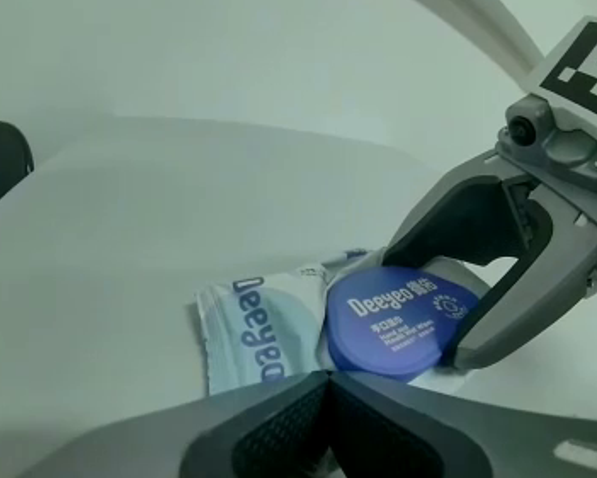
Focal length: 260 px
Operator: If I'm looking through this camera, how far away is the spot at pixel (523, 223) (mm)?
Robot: 139 mm
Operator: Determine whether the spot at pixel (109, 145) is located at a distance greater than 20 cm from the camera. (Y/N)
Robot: Y
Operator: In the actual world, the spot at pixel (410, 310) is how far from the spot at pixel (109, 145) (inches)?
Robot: 19.4 in
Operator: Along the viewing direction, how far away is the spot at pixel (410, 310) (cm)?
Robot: 12.4 cm
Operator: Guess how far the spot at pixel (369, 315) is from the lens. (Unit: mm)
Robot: 121 mm
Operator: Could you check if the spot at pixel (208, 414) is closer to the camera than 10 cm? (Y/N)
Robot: Y
